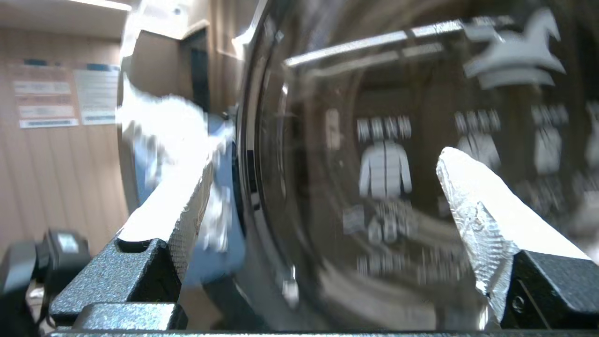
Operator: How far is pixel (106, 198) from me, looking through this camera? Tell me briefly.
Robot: Close to 1.7 meters.
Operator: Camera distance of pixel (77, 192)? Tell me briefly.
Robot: 1.6 meters, roughly.
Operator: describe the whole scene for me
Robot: A glossy dark surface with a curved rim and white pictures, including shirt shapes and a rocking horse, fills most of the view. Two gripper fingers with white tips come in from the lower left and right. On the left there's a wood-panelled wall with papers on it and a blurry blue shape in front.
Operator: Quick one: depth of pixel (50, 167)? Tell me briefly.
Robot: 1.5 meters from the camera.
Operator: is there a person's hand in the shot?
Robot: No, there's no hand in view.
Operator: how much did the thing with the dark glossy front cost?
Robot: Can't tell its price from the photo.
